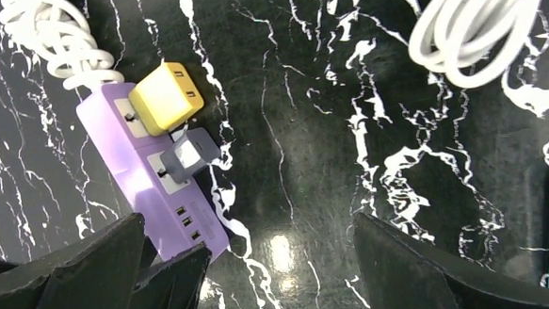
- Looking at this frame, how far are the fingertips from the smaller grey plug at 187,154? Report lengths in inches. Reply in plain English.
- Measured from the fingertips, the smaller grey plug at 187,154 is 5.4 inches away.
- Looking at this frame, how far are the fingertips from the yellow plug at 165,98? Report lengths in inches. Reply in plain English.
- Measured from the fingertips, the yellow plug at 165,98 is 6.2 inches away.
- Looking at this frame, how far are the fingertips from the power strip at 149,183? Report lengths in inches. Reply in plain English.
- Measured from the fingertips, the power strip at 149,183 is 5.6 inches away.
